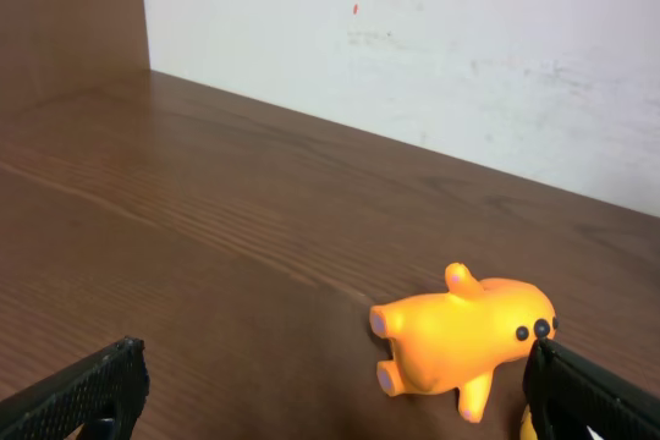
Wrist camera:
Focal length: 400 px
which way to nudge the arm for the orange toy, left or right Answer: right
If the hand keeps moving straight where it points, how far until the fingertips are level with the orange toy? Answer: 12.0 centimetres
